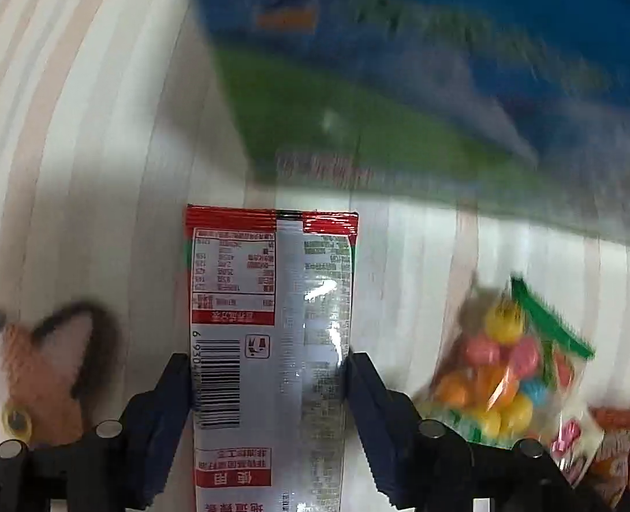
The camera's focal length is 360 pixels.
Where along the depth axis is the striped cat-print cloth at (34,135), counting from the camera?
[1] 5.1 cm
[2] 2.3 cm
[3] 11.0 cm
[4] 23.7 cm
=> 3
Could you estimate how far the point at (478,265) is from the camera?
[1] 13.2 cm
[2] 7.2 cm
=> 1
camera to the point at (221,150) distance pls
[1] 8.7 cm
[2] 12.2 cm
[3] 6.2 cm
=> 2
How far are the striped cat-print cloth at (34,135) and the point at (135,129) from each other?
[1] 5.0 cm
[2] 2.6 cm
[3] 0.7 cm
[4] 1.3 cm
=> 1
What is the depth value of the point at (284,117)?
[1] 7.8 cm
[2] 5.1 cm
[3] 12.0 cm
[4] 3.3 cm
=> 1
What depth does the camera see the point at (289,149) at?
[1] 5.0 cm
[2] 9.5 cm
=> 2
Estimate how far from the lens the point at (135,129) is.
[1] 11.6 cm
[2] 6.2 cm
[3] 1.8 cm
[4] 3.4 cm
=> 1
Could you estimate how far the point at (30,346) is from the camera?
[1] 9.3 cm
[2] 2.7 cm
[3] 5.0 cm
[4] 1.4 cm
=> 1
